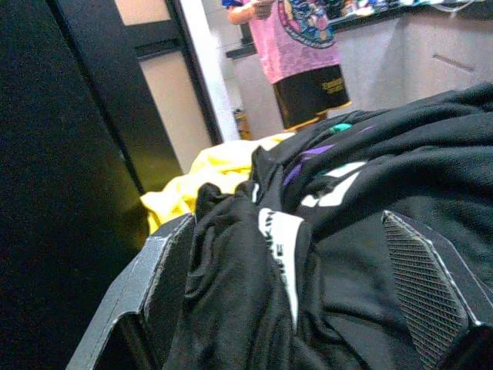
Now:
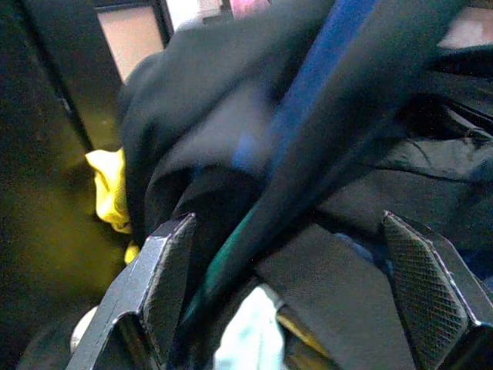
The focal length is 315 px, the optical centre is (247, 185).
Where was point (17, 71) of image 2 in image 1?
[87, 133]
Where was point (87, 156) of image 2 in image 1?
[141, 198]
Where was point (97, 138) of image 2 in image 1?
[146, 180]
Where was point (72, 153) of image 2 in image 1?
[130, 198]
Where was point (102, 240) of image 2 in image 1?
hidden
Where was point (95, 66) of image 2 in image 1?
[142, 117]
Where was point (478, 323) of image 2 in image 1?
on the gripper
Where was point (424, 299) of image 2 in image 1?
on the gripper
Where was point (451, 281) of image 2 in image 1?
on the gripper
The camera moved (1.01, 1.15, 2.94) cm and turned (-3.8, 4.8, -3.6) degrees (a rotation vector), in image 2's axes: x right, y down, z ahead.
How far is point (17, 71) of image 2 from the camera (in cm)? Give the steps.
Same point in image 1: (87, 133)
Lens distortion: small
With the camera's turn undone = (87, 133) rotated by (3.8, -4.8, 3.6) degrees = (54, 97)
Disparity in x = 54 - 17 = 37 px
Pixels from centre = 54 - 247 = -193 px
Depth = (focal length · move right - pixels from centre · move ahead) / disparity = (315 · 1.01 - (-193) · 2.94) / 37 = (318.15 - (-567.42)) / 37 = 885.57 / 37 = 23.9 cm
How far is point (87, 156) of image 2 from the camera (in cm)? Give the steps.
Same point in image 1: (141, 198)
Lens distortion: small
With the camera's turn undone = (141, 198) rotated by (3.8, -4.8, 3.6) degrees = (111, 169)
Disparity in x = 111 - 87 = 24 px
Pixels from centre = 111 - 247 = -136 px
Depth = (focal length · move right - pixels from centre · move ahead) / disparity = (315 · 1.01 - (-136) · 2.94) / 24 = (318.15 - (-399.84)) / 24 = 717.99 / 24 = 29.9 cm
